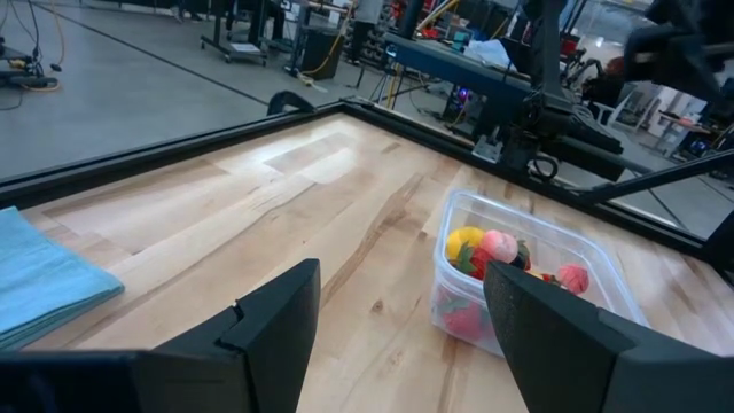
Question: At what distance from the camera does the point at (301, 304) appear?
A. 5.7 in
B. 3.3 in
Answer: B

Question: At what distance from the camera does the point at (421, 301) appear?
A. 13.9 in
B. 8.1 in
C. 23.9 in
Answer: A

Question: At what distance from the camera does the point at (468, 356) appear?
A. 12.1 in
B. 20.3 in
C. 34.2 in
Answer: A

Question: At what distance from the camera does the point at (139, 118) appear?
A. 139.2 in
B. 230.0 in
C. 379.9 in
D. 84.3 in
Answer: D

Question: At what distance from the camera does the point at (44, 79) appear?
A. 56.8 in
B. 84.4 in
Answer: B

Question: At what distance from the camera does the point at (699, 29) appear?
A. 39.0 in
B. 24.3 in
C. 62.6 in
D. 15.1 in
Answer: D

